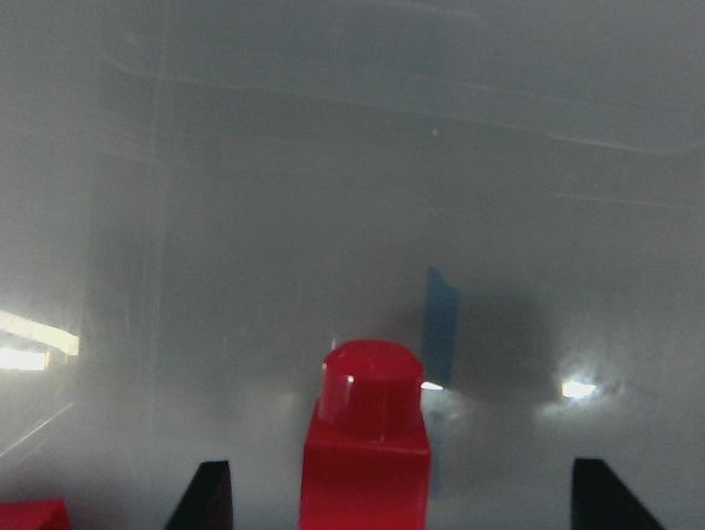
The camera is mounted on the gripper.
Checking: how far is the surface at (571, 418) from my camera right now, in centimetres? Just the number.
=> 17.2
How far does the surface at (677, 529) lie from the point of view of this shot, in centimetres? Just the number.
=> 17.6
From where this photo was taken, how far away is the surface at (523, 152), in centimetres? Just the number.
=> 16.2
